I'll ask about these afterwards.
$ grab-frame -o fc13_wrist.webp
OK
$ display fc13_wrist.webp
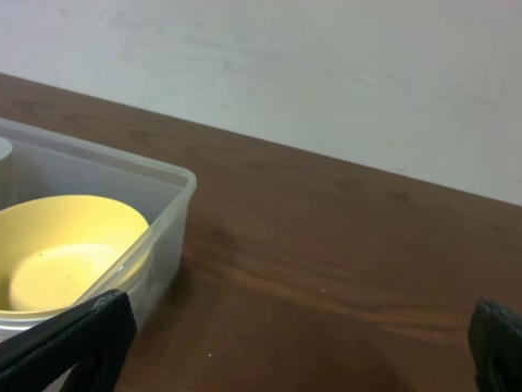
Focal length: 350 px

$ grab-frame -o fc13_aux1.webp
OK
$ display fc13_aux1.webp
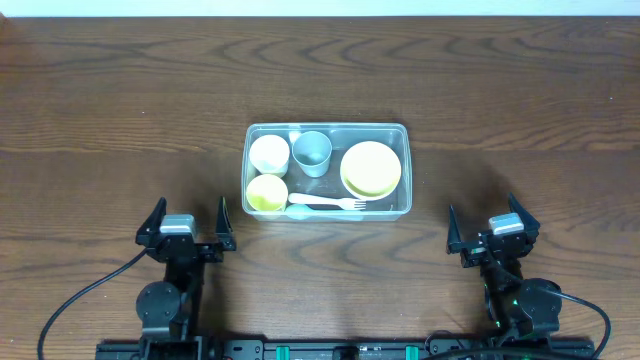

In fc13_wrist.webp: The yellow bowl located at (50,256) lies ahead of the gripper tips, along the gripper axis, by 14.5cm.
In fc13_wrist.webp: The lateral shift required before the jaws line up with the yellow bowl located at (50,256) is 18.4cm left.
